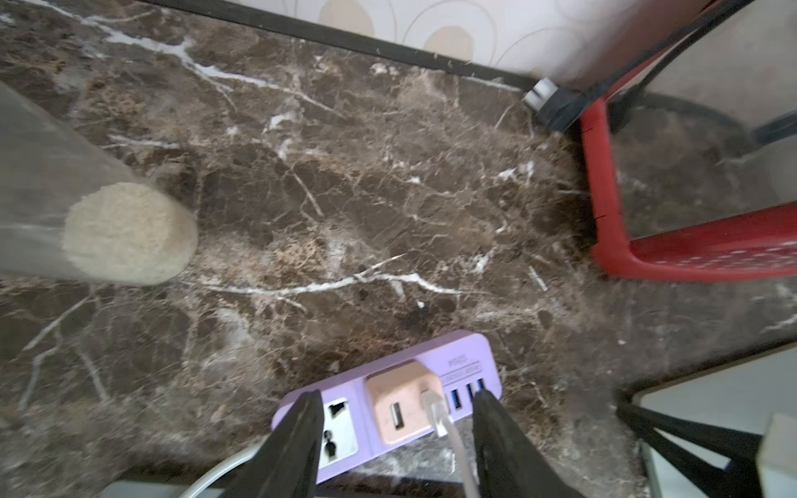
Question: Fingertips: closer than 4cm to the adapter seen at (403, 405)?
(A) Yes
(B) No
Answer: (B)

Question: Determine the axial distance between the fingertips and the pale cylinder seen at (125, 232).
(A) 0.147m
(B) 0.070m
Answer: (B)

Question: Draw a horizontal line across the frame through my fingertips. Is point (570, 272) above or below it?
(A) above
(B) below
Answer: (A)

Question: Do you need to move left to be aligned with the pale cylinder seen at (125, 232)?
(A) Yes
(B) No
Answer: (A)

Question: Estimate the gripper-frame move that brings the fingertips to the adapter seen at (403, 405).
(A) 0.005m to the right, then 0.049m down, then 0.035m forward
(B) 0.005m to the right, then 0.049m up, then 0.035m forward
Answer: (A)

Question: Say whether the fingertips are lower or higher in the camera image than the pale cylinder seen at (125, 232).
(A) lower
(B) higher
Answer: (A)

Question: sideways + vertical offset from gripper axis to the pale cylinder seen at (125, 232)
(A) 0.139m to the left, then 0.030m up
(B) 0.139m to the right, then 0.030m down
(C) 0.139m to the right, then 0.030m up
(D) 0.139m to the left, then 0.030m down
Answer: (A)

